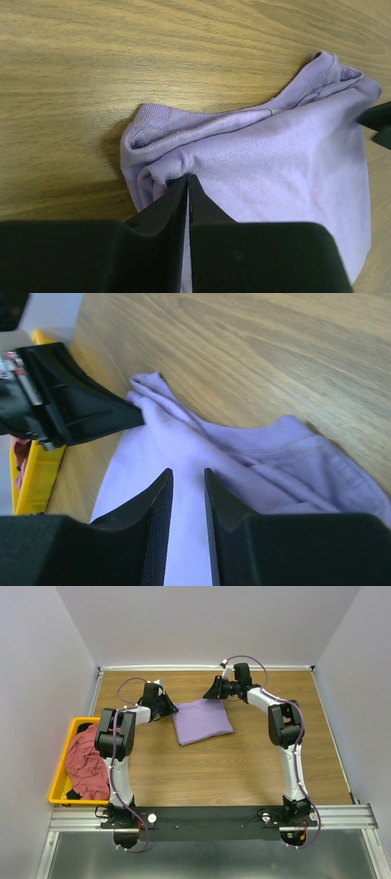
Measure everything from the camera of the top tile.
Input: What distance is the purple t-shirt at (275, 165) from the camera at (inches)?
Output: 7.5 inches
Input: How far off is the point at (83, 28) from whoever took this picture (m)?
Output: 0.114 meters
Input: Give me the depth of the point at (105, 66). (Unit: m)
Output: 0.122 meters
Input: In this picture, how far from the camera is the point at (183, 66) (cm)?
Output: 14.9 centimeters
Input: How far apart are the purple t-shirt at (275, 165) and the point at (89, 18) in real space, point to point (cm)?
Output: 15.7 centimeters
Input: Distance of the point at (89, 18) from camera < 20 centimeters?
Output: yes
